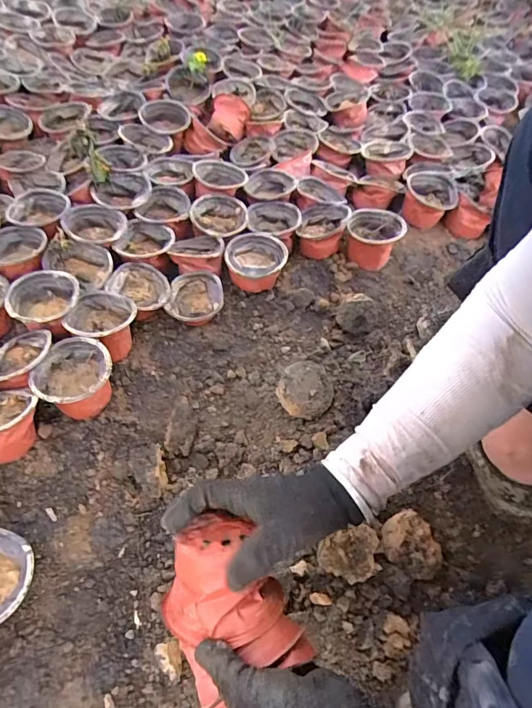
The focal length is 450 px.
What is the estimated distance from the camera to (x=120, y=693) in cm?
40.9

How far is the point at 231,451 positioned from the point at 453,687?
35.2cm

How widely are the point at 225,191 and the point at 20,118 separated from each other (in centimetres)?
48.0

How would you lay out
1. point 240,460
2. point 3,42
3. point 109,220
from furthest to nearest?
point 3,42 > point 109,220 > point 240,460

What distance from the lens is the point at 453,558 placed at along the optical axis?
1.771ft

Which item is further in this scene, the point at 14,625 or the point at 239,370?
the point at 239,370

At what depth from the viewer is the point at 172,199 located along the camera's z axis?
2.716 feet

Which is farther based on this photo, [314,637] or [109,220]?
[109,220]

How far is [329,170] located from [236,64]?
426 millimetres

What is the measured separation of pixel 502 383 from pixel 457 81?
3.836ft

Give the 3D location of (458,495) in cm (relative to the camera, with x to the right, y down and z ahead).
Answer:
(24.4, 18.2, 58.1)

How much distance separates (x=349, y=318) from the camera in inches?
28.29

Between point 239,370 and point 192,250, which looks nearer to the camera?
point 239,370

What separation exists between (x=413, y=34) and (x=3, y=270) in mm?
1369

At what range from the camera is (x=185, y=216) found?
0.784 m

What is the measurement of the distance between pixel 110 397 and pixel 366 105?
36.69 inches

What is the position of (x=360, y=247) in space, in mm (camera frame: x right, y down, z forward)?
(169, -191, 852)

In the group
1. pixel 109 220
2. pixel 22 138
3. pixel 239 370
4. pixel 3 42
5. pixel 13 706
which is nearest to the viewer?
pixel 13 706

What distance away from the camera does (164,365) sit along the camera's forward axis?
658 millimetres

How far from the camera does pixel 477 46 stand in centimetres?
136.3

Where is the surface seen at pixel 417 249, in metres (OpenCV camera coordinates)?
(0.288, -0.198, 0.904)

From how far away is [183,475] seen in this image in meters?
0.560

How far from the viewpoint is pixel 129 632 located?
44.3 cm
